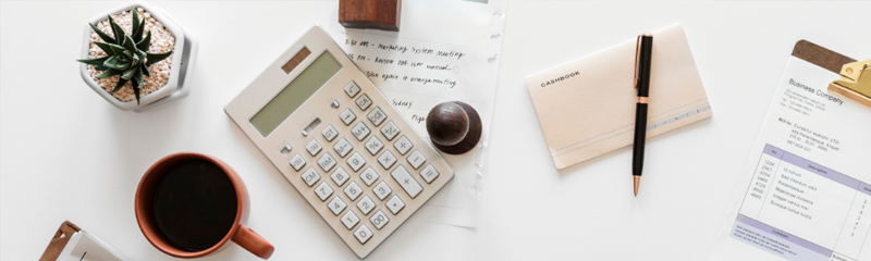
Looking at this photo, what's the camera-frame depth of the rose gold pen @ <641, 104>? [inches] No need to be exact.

Its depth is about 21 inches.

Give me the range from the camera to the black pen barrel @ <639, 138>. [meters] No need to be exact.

The camera is 0.52 meters from the black pen barrel @ <639, 138>.

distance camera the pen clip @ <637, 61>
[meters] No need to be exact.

0.53 meters.

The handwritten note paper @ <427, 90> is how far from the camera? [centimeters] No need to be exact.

54 centimeters, roughly.

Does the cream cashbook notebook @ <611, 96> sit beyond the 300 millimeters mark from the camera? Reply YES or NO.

YES

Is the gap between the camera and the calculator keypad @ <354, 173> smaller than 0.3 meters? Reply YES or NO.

NO

